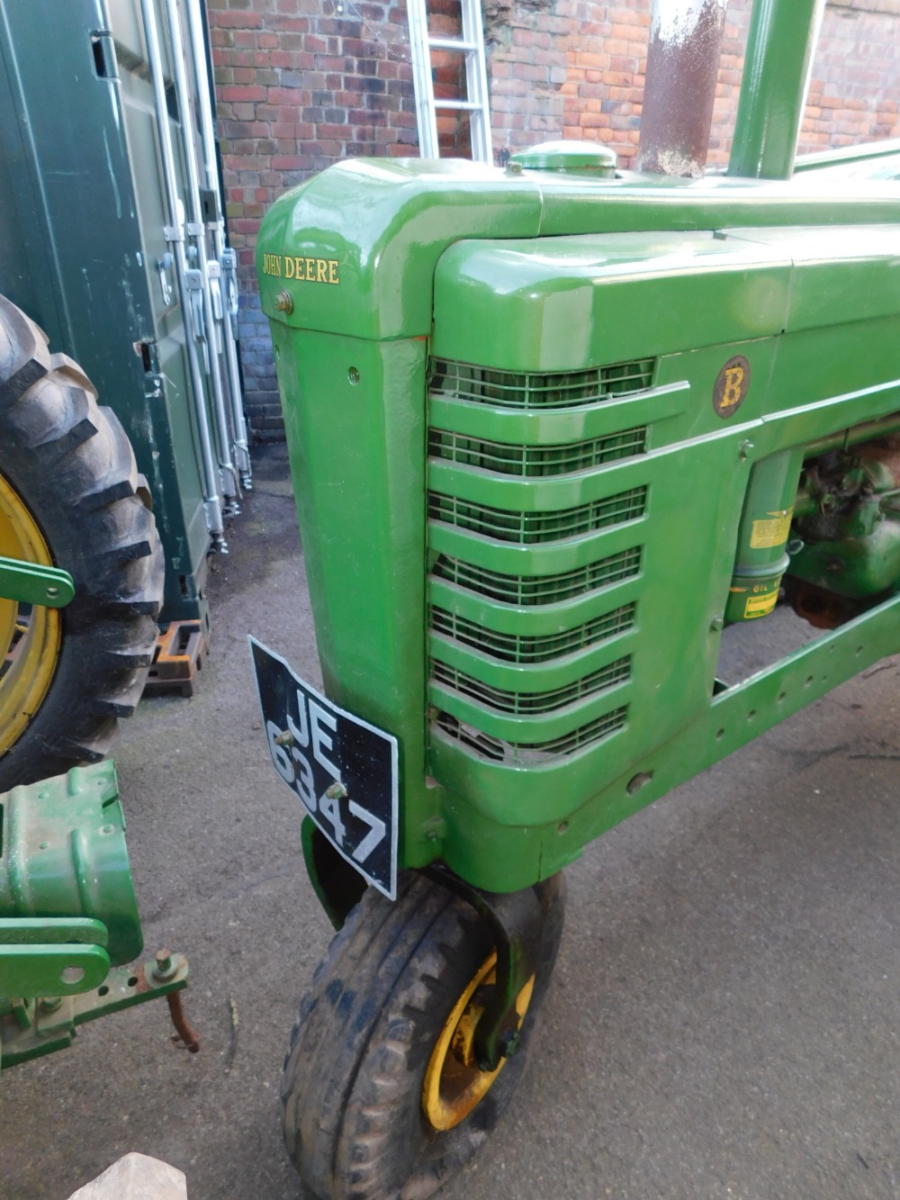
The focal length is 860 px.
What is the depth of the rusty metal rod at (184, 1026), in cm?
152.3
